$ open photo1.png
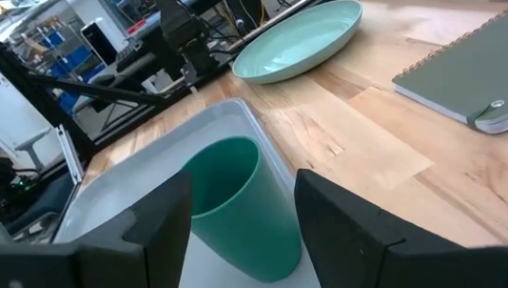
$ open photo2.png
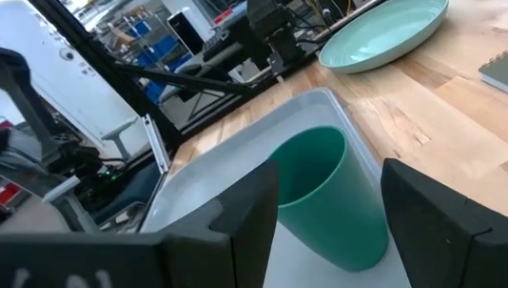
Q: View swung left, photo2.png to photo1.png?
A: No.
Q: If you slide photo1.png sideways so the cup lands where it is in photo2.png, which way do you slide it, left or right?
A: Right.
